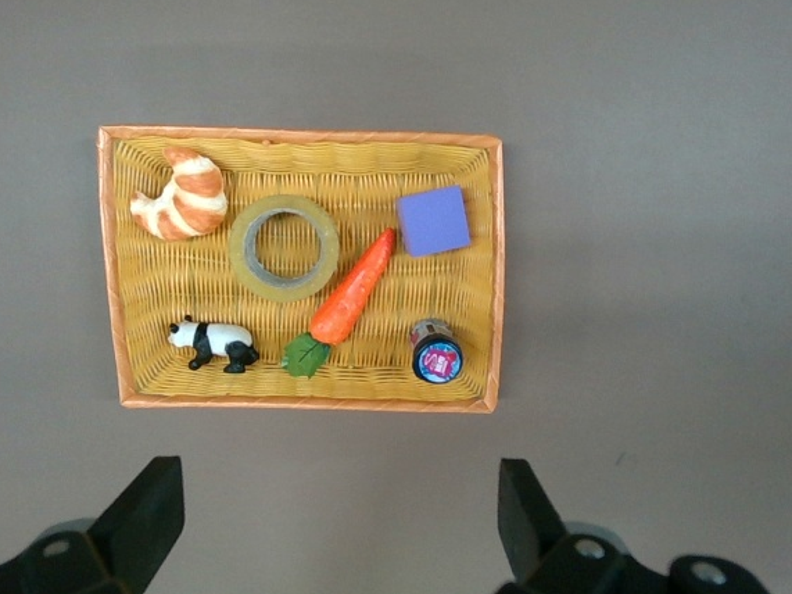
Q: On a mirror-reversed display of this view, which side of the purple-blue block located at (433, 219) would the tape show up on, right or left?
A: right
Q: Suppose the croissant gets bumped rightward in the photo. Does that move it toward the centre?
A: yes
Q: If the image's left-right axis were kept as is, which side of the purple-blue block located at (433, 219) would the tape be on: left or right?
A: left
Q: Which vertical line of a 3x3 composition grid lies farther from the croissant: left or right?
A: right
